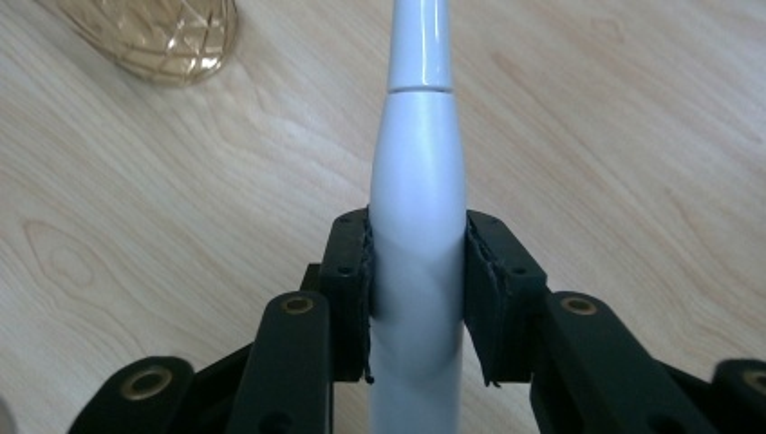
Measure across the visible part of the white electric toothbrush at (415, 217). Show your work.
Real size: about 2.2 cm
Opposite edges: (369, 217), (465, 217)
Size in pixels = 465 - 369 = 96 px
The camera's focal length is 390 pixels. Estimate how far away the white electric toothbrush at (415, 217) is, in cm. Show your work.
Distance = focal length * real size / size in pixels = 390 * 2.2 / 96 = 8.9 cm
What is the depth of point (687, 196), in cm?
20.7
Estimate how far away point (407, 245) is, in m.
0.088
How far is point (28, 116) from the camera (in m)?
0.197
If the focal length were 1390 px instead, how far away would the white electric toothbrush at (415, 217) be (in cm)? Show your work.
Distance = focal length * real size / size in pixels = 1390 * 2.2 / 96 = 31.9 cm
